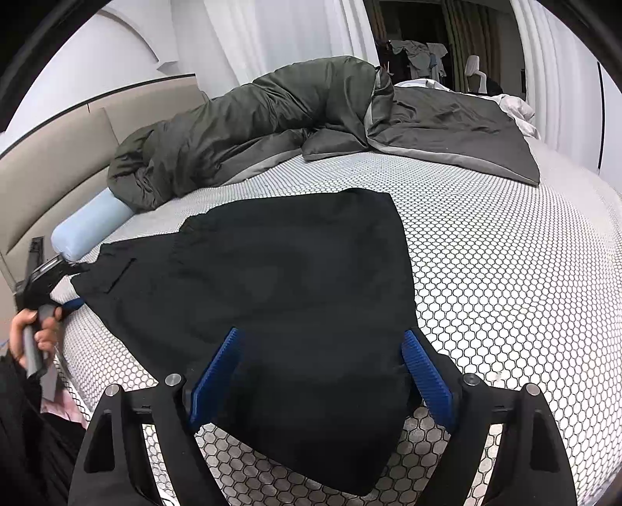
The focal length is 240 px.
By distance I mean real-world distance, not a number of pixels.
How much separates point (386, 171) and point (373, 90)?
368mm

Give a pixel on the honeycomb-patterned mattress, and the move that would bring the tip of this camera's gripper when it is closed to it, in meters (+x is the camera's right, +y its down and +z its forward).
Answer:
[505,280], offset (0.201, -0.021, 0.074)

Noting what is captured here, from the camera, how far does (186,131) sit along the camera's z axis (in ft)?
1.903

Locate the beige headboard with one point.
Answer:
(51, 164)

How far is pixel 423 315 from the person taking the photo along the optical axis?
19.4 centimetres

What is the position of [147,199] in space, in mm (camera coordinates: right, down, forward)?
(-615, -241, 673)

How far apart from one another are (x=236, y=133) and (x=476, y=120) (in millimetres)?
911

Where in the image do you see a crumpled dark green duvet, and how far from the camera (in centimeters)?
(253, 129), 65.9 centimeters

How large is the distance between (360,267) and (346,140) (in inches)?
22.72

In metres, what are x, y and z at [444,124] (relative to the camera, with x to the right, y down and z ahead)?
(0.440, -0.500, 0.655)

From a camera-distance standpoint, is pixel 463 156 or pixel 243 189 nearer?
pixel 463 156

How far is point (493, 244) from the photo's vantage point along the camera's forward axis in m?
0.248

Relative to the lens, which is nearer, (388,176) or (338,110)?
(388,176)

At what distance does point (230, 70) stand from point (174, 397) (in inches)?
99.60

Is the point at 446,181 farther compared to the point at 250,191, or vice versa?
the point at 250,191

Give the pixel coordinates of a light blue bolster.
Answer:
(89, 226)

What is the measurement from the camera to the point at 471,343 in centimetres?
16.1

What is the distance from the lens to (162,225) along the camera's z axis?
1.726ft

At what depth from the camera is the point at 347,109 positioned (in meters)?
0.629

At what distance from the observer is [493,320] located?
0.172 meters

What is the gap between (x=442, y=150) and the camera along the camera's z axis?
1.637ft
